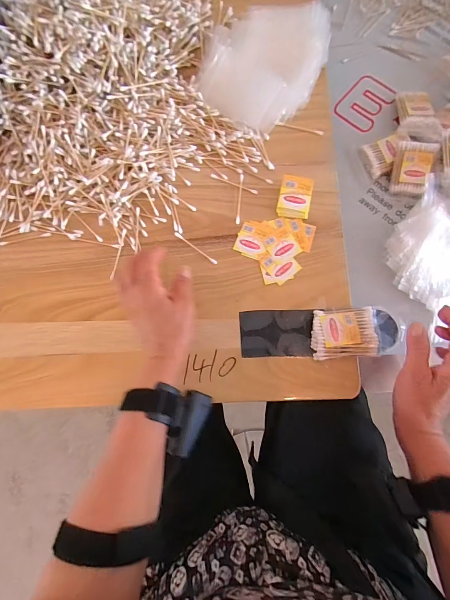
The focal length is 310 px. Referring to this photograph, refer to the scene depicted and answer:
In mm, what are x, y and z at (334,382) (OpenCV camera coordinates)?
(136, 102, 381)

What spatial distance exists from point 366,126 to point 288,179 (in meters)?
0.21

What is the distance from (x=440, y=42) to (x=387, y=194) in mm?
281

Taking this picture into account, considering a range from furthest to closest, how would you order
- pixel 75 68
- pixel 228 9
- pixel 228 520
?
pixel 228 9, pixel 75 68, pixel 228 520

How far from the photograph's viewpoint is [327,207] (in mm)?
417

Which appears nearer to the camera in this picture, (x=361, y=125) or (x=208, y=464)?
(x=208, y=464)

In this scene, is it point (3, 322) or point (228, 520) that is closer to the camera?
point (228, 520)

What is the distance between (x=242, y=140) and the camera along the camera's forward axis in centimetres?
43.6

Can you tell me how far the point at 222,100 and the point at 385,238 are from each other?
306 mm

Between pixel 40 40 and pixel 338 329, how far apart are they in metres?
0.49

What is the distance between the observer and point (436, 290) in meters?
0.43

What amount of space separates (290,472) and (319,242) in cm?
29.9

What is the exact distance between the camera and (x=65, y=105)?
1.321 ft

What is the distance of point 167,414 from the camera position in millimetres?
298

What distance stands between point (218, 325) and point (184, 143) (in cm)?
26.1

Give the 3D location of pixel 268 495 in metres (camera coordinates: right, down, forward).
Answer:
(0.056, 0.248, 0.387)

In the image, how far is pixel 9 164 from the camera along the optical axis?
436 millimetres

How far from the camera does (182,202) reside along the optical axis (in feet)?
1.40

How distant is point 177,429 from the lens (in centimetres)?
33.0

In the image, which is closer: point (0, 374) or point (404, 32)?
point (0, 374)

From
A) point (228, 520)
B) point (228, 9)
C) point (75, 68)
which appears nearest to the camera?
point (228, 520)

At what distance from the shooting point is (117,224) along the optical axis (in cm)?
41.7

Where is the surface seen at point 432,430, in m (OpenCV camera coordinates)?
(0.206, 0.130, 0.304)
